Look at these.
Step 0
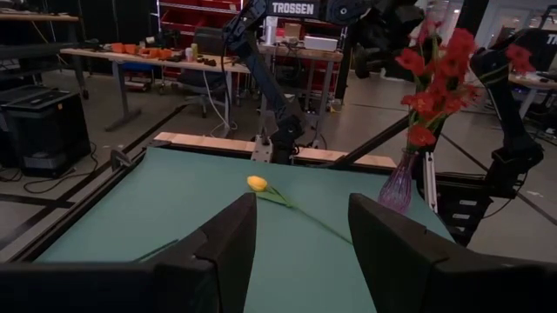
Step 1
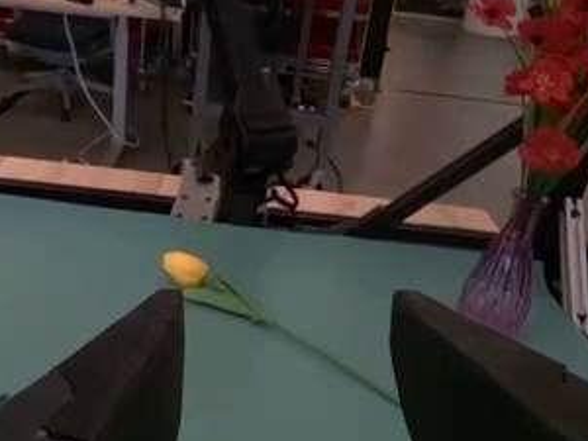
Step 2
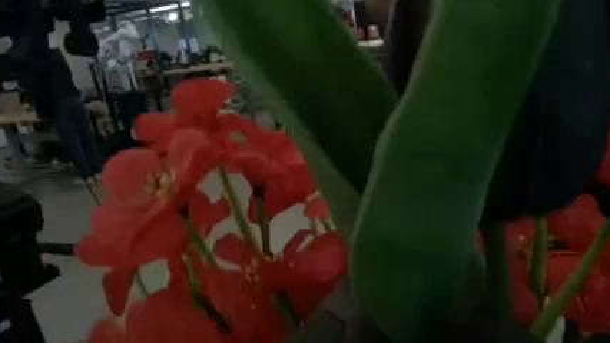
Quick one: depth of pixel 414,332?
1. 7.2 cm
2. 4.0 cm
1. 7.2 cm
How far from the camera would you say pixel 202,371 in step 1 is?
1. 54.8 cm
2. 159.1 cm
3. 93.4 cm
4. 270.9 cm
1. 54.8 cm
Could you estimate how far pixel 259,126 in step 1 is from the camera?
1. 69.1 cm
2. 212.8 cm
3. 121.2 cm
1. 69.1 cm
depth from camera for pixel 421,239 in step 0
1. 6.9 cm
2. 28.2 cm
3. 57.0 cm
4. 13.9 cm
1. 6.9 cm
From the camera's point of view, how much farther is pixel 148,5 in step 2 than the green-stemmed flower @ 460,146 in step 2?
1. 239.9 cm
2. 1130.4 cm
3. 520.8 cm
3. 520.8 cm
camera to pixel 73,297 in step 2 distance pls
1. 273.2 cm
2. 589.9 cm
1. 273.2 cm
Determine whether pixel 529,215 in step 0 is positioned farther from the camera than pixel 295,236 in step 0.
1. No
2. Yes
2. Yes
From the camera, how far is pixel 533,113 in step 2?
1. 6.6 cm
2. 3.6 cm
1. 6.6 cm
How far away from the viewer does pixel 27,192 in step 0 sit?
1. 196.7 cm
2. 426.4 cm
1. 196.7 cm
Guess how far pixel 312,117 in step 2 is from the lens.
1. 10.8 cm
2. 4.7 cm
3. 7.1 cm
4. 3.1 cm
3. 7.1 cm
